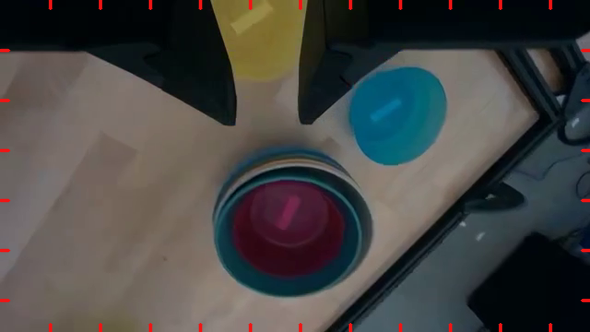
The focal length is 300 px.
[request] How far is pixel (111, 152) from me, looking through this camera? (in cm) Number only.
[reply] 33.7
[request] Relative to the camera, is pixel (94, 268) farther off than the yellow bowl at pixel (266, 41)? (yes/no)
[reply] Yes
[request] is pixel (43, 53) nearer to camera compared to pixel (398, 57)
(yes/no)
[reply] Yes
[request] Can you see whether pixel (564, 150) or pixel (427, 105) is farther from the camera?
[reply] pixel (564, 150)
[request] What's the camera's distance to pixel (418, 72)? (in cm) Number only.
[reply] 34.4
